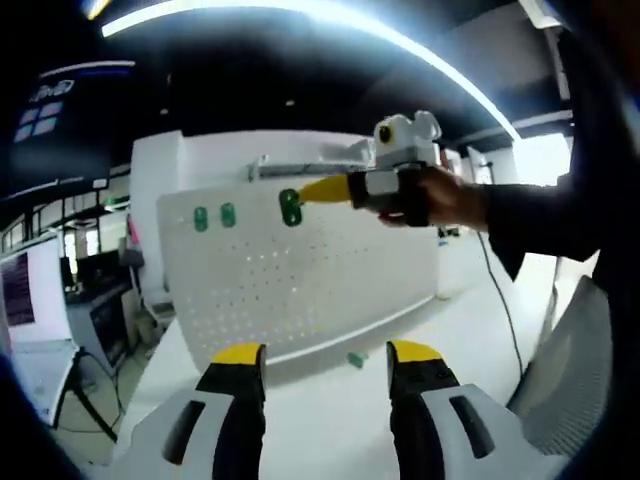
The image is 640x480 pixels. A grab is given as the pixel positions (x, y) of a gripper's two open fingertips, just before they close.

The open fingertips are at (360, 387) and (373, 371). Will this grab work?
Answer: No

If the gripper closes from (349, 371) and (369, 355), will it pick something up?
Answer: Yes

